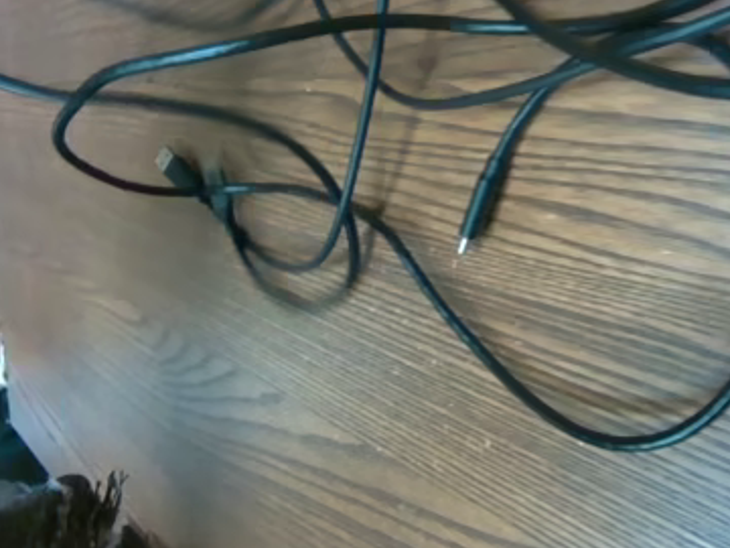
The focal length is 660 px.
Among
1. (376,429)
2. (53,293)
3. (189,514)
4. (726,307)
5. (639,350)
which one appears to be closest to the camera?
(726,307)

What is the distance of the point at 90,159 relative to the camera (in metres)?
0.551

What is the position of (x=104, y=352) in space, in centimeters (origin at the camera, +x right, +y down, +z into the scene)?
(-21.8, 6.6, 58.6)

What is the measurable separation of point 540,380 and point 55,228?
55.3 cm

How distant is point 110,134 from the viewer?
509mm

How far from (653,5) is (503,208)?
8.1 cm

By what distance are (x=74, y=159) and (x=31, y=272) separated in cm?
21.5

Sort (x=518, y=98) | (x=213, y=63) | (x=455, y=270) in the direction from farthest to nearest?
(x=213, y=63) → (x=455, y=270) → (x=518, y=98)

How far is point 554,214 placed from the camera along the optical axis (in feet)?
0.696

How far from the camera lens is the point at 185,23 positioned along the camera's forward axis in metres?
0.396

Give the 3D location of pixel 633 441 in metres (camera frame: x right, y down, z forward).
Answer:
(0.084, 0.052, 0.197)

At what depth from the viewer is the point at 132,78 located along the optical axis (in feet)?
1.527

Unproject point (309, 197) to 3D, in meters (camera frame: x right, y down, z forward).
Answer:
(-0.025, -0.036, 0.321)

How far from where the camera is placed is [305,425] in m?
0.350

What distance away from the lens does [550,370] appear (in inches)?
8.69

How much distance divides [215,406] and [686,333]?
318mm

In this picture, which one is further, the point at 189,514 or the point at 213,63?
the point at 189,514

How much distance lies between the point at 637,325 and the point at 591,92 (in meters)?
0.073

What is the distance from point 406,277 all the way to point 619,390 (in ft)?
0.337

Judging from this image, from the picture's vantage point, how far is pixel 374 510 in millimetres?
311

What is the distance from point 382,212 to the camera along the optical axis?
0.280 m

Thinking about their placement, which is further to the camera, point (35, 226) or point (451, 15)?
point (35, 226)

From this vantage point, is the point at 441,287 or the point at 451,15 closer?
the point at 451,15
